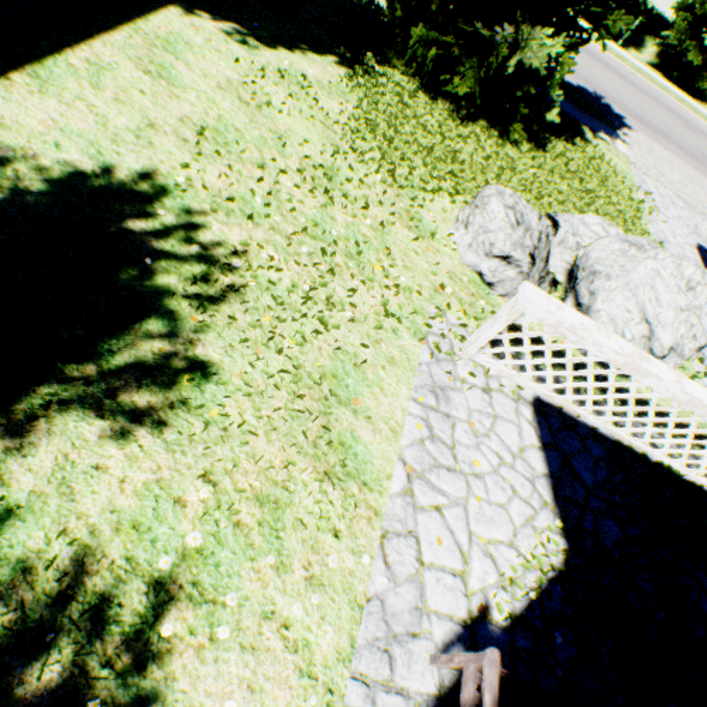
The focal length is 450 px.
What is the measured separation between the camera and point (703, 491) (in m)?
6.09

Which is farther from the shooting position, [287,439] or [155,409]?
[287,439]

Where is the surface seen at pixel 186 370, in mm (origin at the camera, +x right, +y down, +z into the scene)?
(-1433, 145, 3797)

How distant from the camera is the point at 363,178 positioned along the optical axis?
6.73m

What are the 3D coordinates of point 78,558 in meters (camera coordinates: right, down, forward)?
(-1.75, 1.30, 2.76)

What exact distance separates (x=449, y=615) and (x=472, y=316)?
361cm

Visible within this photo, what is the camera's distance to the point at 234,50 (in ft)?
23.5

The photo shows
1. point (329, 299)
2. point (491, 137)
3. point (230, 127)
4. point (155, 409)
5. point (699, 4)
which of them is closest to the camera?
point (155, 409)

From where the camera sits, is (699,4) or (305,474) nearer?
(305,474)

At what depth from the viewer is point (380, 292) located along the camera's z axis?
215 inches

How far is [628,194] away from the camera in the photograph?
11647 millimetres

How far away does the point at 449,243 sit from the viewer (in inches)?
267

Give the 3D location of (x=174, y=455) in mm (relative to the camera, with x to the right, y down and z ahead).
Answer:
(-1374, 775, 3366)

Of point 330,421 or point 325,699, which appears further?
point 330,421

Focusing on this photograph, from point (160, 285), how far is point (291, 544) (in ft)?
8.47

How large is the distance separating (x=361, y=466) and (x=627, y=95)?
21.3m

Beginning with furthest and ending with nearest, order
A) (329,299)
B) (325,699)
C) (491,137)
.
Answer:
(491,137), (329,299), (325,699)

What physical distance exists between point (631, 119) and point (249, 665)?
20.0 metres

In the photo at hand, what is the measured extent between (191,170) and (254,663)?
193 inches

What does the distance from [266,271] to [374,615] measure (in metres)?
3.40

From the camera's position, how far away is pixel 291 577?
3.26m

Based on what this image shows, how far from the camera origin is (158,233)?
176 inches

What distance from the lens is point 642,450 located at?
5960 millimetres
